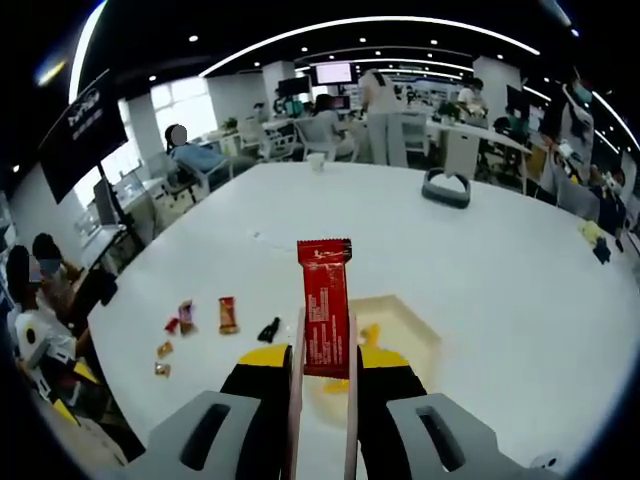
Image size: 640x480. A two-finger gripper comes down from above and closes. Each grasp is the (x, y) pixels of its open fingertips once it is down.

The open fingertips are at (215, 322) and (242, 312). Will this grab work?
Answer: Yes

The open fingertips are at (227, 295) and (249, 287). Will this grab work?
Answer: No

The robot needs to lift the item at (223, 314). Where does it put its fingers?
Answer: [[218, 318], [239, 312]]

